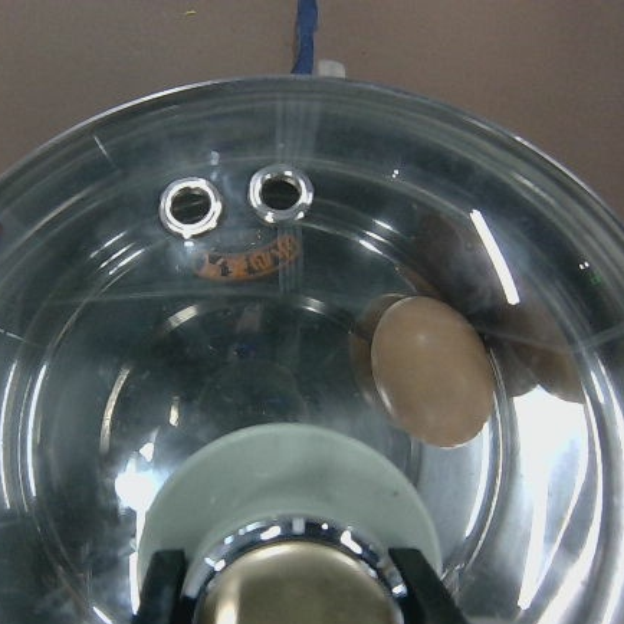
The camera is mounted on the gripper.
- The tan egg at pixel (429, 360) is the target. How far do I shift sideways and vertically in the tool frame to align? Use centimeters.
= 5.8 to the right; 4.6 up
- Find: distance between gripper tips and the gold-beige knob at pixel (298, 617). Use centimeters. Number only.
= 3.1
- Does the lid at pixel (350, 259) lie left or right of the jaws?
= right
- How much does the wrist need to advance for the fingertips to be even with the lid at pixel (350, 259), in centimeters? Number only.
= 10.2
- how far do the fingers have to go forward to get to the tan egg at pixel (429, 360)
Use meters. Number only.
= 0.085
